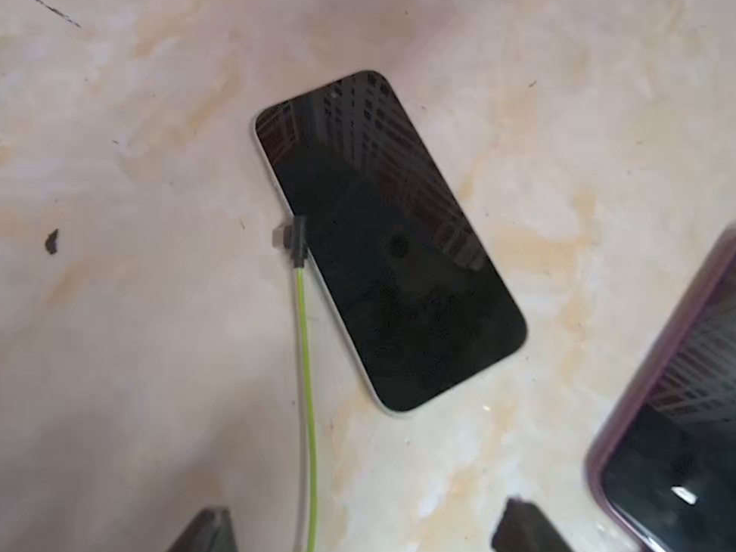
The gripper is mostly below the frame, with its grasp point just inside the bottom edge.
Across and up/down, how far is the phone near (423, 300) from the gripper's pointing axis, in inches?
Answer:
1 in right, 1 in down
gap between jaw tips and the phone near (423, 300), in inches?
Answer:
5 in
